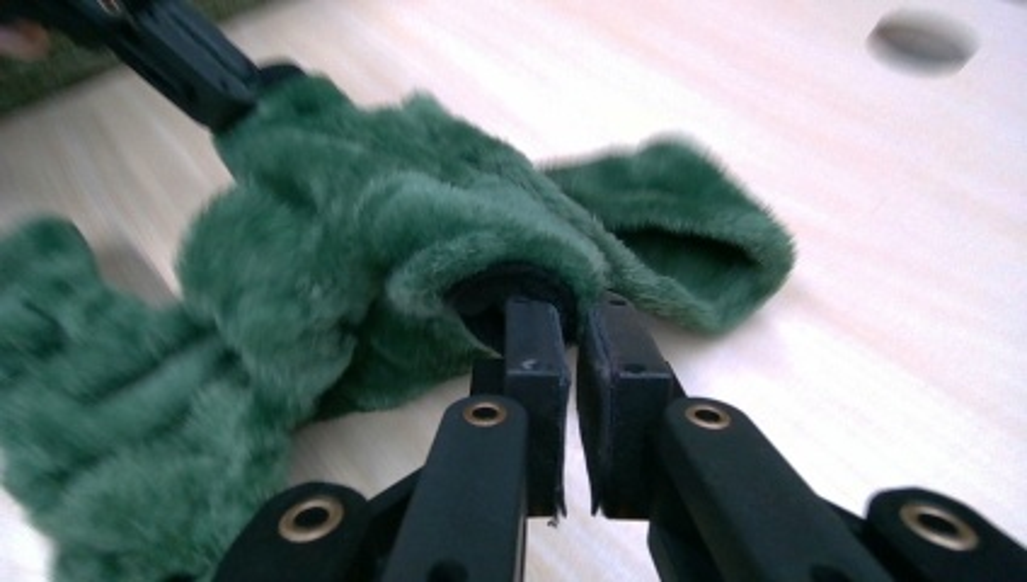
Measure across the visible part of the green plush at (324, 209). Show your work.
True span ≈ 11.9 cm
Opposite edges: (269, 93), (413, 395)
Span in the image = √((413 − 269)² + (395 − 93)²) = 335 px
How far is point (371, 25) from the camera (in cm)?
30.6
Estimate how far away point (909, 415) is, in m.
0.174
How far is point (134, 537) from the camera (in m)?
0.115
